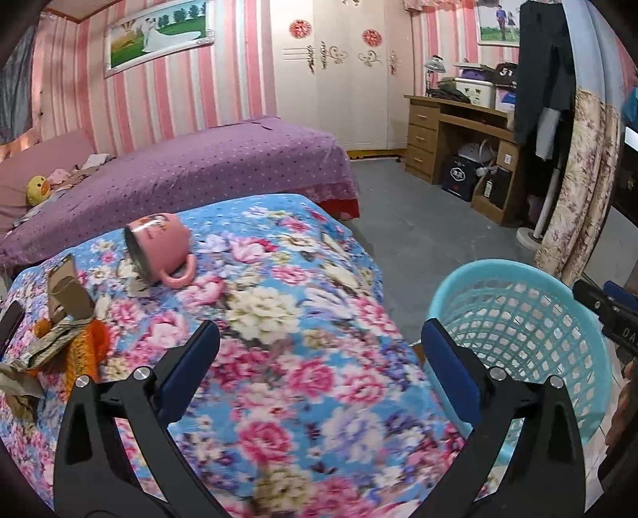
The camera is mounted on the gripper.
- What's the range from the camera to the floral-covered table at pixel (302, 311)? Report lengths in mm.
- 207 millimeters
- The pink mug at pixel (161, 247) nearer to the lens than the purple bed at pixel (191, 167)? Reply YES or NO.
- YES
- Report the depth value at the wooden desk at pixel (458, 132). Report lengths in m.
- 1.633 meters
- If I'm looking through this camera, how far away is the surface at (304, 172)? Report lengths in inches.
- 37.2 inches
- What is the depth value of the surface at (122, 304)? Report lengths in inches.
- 8.6 inches
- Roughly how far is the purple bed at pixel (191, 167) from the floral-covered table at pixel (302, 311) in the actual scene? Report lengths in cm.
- 85.1 centimeters
